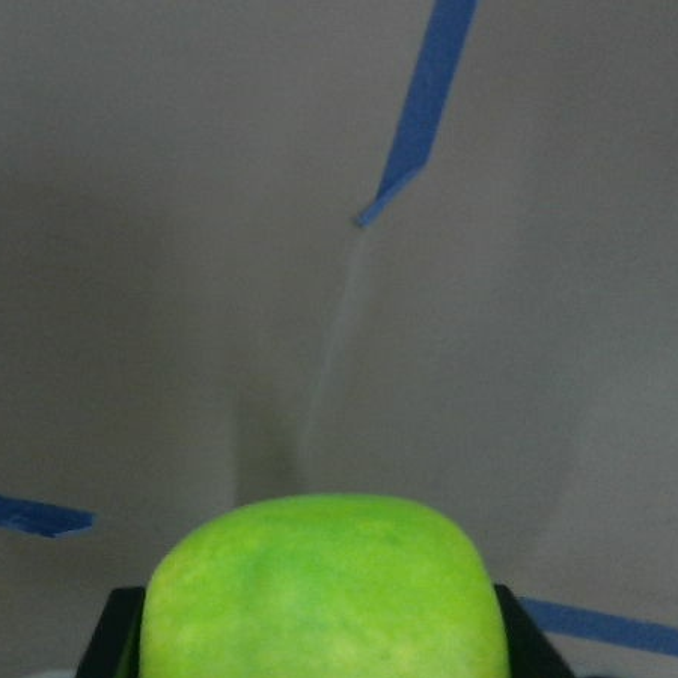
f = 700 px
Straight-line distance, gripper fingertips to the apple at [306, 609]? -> 3.2 cm away.
